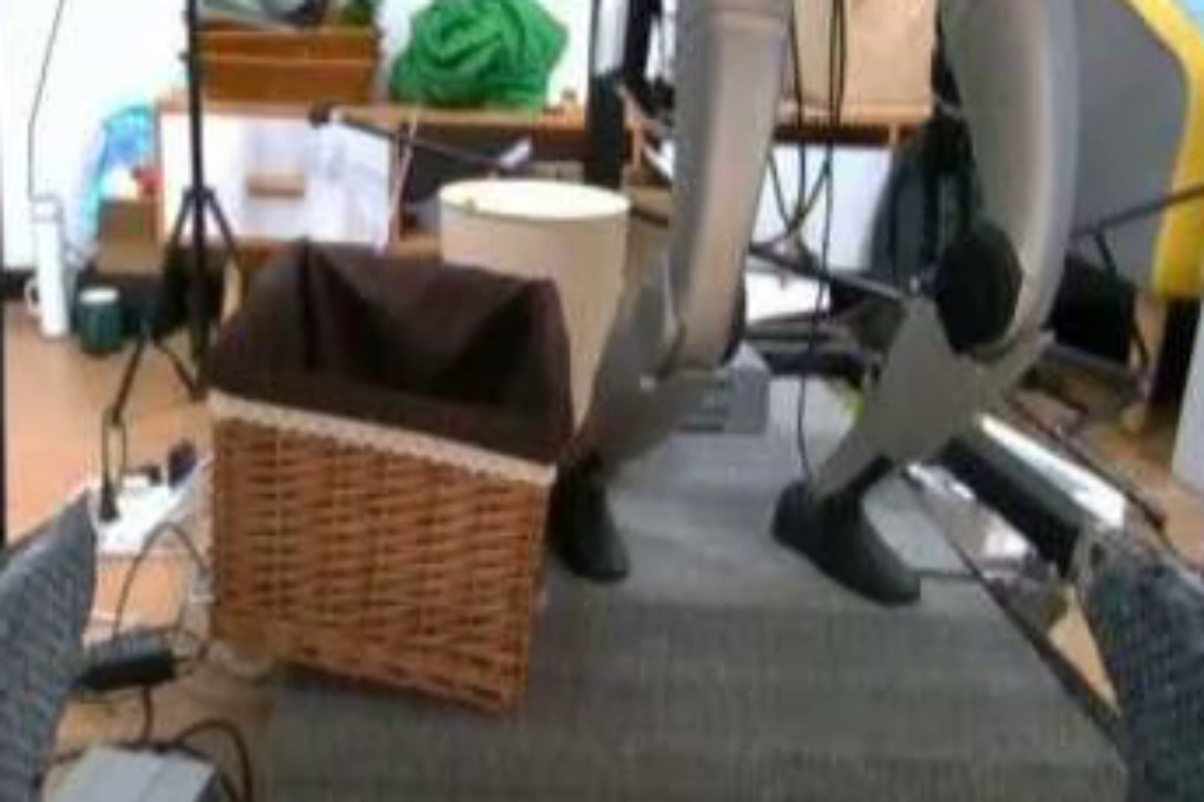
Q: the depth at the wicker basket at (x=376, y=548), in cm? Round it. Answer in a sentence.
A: The wicker basket at (x=376, y=548) sits 100 centimetres from the camera.
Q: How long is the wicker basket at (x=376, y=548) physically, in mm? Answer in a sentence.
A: The object referred to as the wicker basket at (x=376, y=548) is roughly 290 millimetres long.
